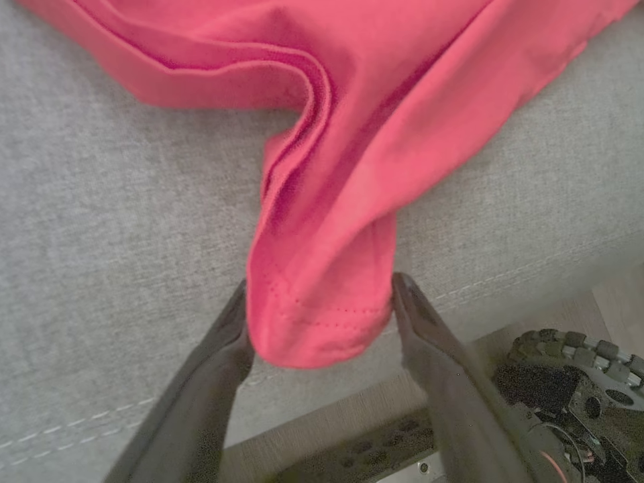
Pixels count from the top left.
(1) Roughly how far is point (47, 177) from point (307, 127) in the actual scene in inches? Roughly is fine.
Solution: Approximately 3 inches.
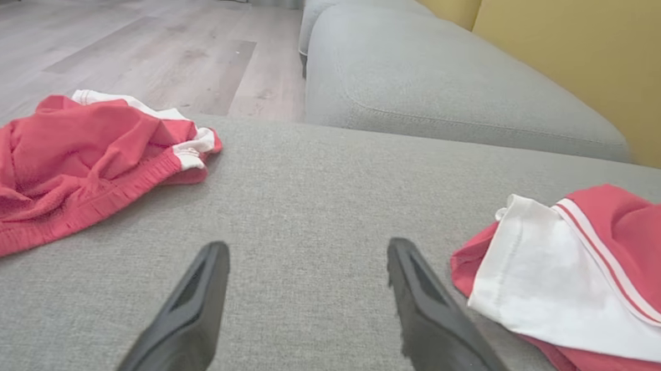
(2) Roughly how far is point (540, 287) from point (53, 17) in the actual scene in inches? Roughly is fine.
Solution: Approximately 108 inches.
